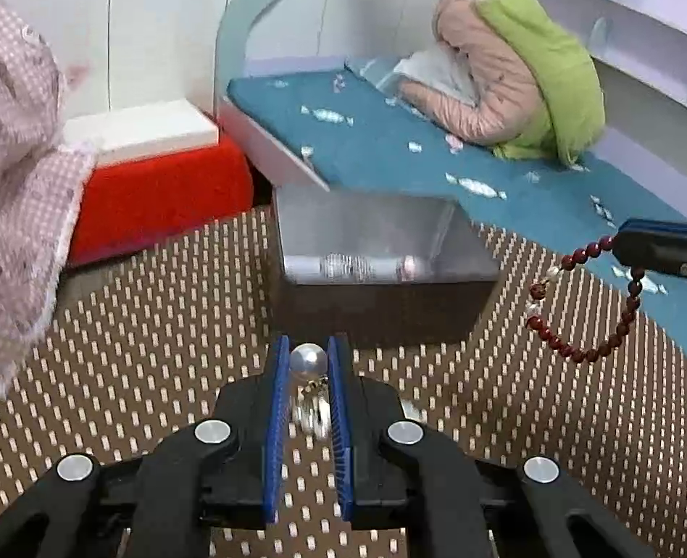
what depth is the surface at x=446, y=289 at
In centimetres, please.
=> 27.4 cm
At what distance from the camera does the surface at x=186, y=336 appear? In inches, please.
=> 11.1 in
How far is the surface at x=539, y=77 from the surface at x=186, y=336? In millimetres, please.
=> 1311 mm
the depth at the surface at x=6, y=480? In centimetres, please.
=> 17.3 cm
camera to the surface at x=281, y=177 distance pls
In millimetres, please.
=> 1220 mm
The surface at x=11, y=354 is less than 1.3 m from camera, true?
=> yes
